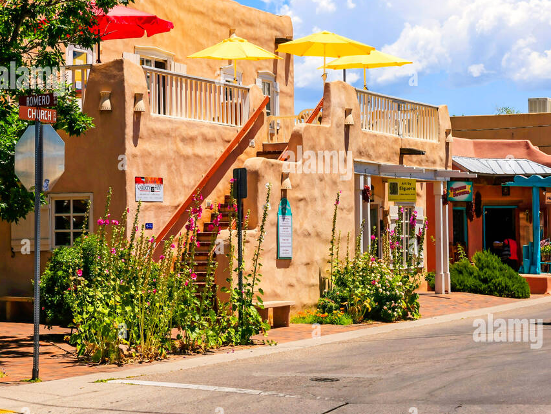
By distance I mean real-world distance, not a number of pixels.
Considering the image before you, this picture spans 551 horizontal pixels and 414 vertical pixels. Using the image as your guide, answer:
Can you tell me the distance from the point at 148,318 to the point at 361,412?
5.39 metres

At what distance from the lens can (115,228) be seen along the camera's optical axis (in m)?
15.2

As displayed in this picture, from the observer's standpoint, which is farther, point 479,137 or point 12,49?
point 479,137

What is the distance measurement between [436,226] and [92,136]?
1085cm

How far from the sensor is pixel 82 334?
44.5 feet

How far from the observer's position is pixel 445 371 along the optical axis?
11819 millimetres

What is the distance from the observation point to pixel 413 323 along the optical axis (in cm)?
1857

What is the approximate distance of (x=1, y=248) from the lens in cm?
1871

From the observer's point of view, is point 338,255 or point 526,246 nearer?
point 338,255

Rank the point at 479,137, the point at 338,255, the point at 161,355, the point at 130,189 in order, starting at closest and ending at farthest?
the point at 161,355
the point at 130,189
the point at 338,255
the point at 479,137

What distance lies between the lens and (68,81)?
60.3ft

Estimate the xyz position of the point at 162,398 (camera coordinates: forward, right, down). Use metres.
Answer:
(10.34, -1.27, 2.15)

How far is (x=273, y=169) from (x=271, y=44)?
359 inches

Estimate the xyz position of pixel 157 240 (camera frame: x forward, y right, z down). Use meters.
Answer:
(17.60, -2.26, 0.64)

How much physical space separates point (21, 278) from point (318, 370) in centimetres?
855

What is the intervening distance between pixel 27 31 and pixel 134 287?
429 cm

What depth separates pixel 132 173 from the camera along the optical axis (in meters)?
17.3

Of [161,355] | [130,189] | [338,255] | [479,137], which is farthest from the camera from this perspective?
[479,137]

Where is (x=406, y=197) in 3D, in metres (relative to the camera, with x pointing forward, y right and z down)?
(23.51, 3.41, -0.24)

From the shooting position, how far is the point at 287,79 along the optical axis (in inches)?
1067

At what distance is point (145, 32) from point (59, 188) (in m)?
4.57

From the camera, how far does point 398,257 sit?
2048cm
